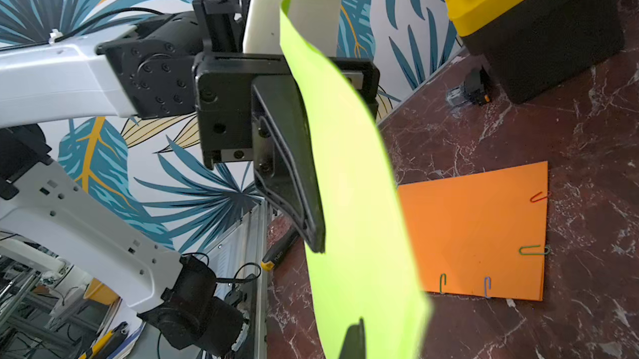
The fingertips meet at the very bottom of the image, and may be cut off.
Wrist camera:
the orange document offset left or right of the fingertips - Right 12.6 cm
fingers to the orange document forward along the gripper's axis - 25.5 cm
